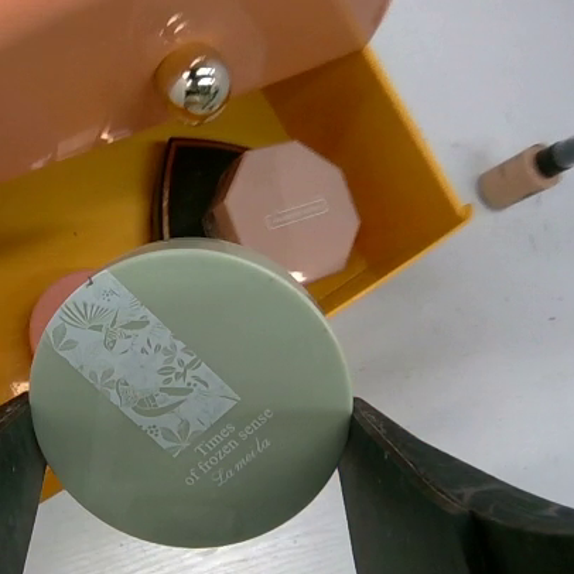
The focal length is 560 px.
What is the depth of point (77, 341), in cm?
11.8
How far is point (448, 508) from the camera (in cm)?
7.6
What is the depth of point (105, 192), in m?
0.264
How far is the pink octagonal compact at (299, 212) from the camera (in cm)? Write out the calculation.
Actual span: about 6.1 cm
Edges: (236, 175), (352, 243)
Span in pixels = sqrt((352 - 236)^2 + (243 - 175)^2) = 134 px
Distance = focal length * actual span / span in pixels = 560 * 6.1 / 134 = 25.5 cm
